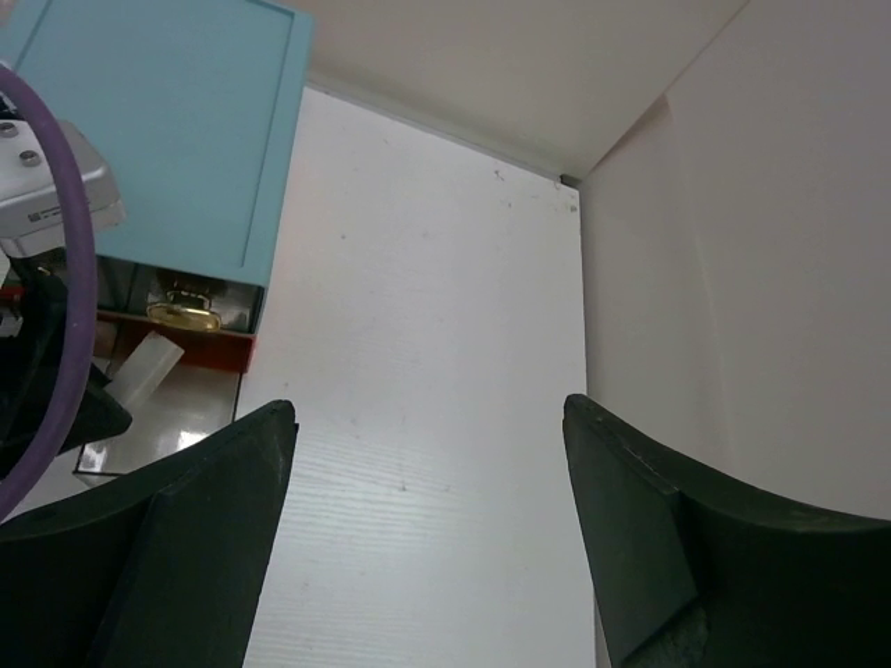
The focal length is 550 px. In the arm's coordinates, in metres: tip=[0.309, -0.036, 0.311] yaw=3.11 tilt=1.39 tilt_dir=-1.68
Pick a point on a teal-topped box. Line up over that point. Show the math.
Teal-topped box: pixel (184, 89)
Spot straight below the gripper: (284, 550)
Gap right in the picture ≈ -0.115 m
Gap up in the picture ≈ 0.239 m
Picture right, in the arm's axes = (cos(yaw), sin(yaw)) = (cos(3.11), sin(3.11)) = (-1.000, 0.032)
Picture up, in the arm's axes = (-sin(yaw), cos(yaw)) = (-0.032, -1.000)
Move = gap right × picture right + gap up × picture up = -0.115 × (-1.000, 0.032) + 0.239 × (-0.032, -1.000) = (0.107, -0.243) m
New position = tip + move = (0.309, -0.036) + (0.107, -0.243) = (0.416, -0.279) m
Distance to move = √(0.107² + (-0.243)²) = 0.266 m
Lined up before the move (within 0.02 m)? 0.266 ≥ 0.02, so no
